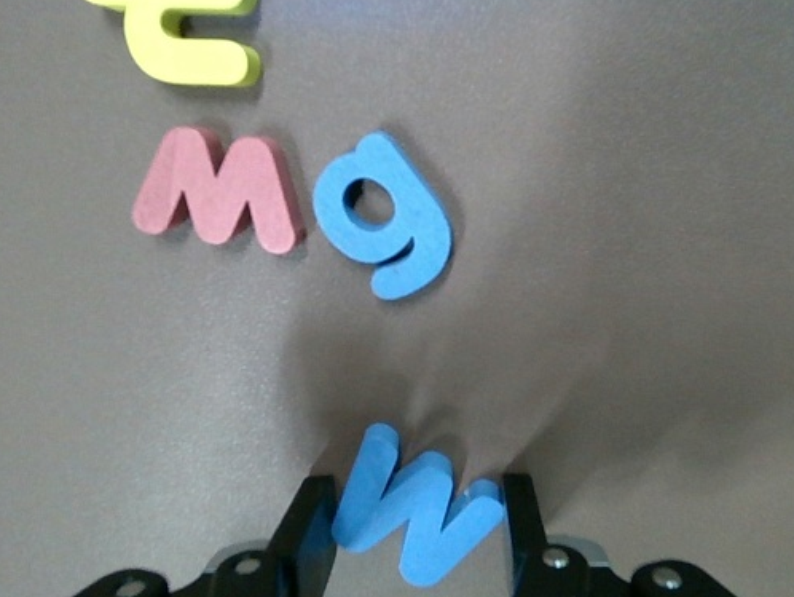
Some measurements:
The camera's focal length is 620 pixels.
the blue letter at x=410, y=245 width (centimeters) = 3.2
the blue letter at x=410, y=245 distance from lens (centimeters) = 13.5
